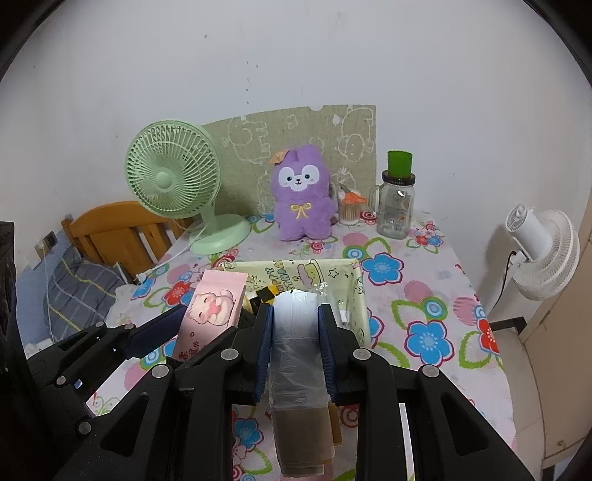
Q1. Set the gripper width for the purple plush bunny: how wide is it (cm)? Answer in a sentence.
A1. It's about 12 centimeters across.

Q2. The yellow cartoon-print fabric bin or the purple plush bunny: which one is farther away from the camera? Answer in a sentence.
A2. I'd go with the purple plush bunny.

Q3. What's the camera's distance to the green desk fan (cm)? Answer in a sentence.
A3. The green desk fan sits about 34 centimeters away.

